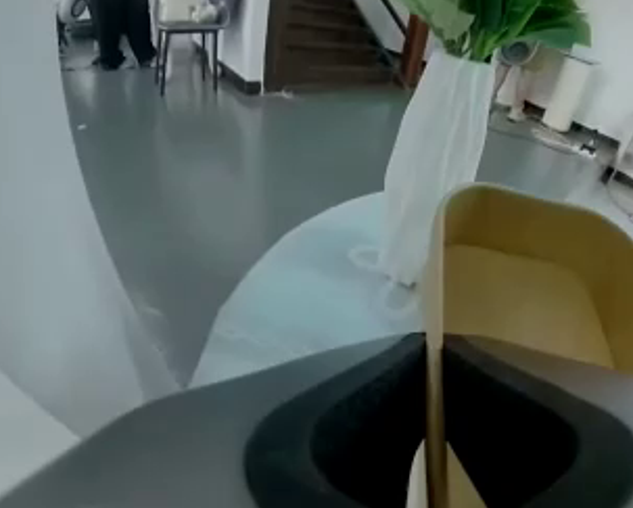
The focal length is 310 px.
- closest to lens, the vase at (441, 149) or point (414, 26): the vase at (441, 149)
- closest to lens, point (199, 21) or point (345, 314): point (345, 314)
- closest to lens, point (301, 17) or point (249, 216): point (249, 216)
